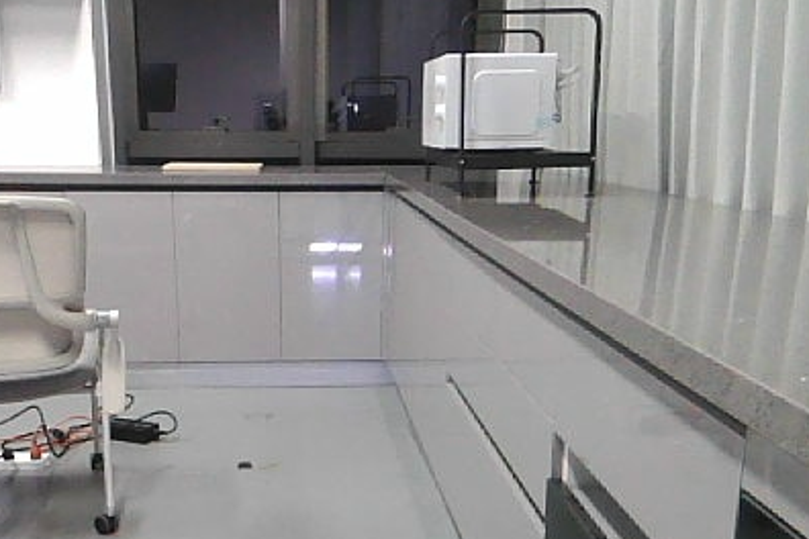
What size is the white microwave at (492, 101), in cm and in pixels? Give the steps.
Real size ≈ 37.1 cm
Opposite edges: (423, 101), (554, 101)
Apparent size = 554 - 423 = 131 px
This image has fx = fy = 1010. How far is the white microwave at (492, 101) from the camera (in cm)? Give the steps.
Distance from the camera = focal length × real size / apparent size = 1010 × 37.1 / 131 = 286.0 cm
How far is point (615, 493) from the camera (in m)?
1.184
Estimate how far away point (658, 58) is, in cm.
278.0
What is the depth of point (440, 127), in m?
2.816
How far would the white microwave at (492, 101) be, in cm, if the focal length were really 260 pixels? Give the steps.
Distance from the camera = focal length × real size / apparent size = 260 × 37.1 / 131 = 73.6 cm
